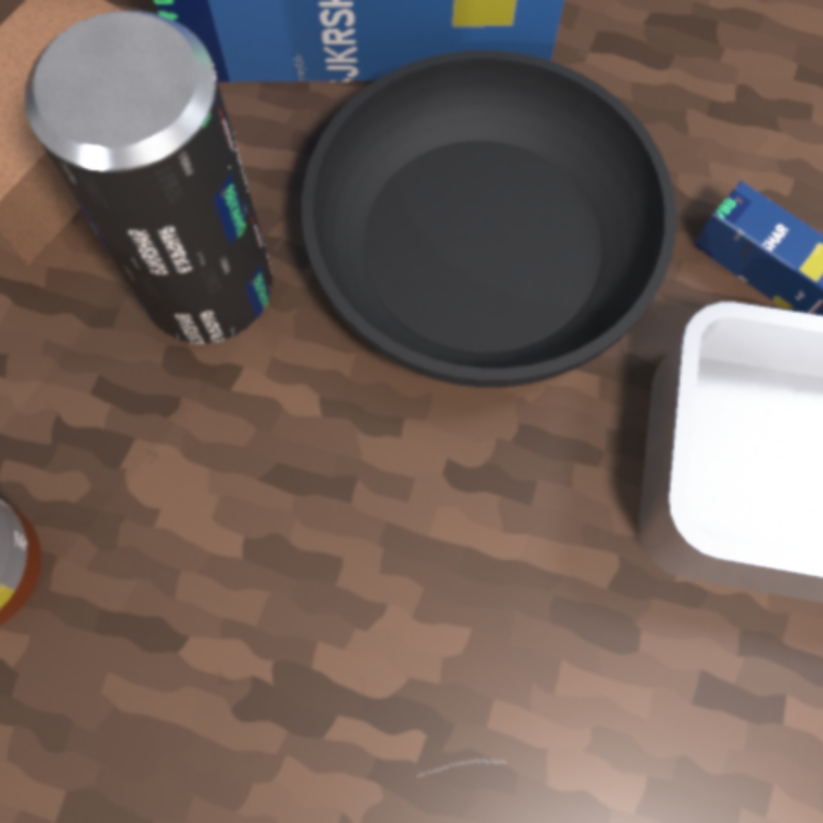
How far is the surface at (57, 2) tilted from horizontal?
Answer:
0 degrees.
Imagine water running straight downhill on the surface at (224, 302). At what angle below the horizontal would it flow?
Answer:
90 degrees.
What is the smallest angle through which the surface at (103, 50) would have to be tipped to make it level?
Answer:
0 degrees.
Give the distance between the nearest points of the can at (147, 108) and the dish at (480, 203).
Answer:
0.6 inches.
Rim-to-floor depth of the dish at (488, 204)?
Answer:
1.2 inches.
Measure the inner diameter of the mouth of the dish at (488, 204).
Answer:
5.3 inches.
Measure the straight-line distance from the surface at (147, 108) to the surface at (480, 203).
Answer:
6.8 inches.
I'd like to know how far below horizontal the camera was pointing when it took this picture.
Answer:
72 degrees.
